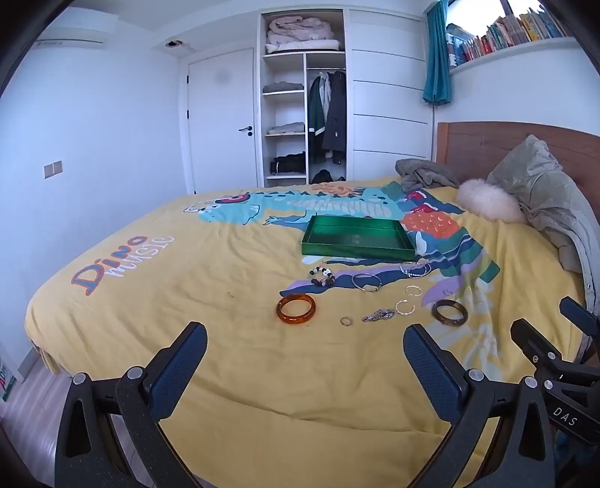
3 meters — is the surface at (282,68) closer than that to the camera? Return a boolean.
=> true
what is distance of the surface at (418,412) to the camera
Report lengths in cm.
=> Maybe 23.8 centimeters.
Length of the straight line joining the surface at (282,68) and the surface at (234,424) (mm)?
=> approx 2511 millimeters
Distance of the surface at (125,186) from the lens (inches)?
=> Close to 61.4 inches.
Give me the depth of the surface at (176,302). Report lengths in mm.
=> It's about 427 millimeters away.
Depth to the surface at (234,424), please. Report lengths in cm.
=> Depth: 23.1 centimeters.
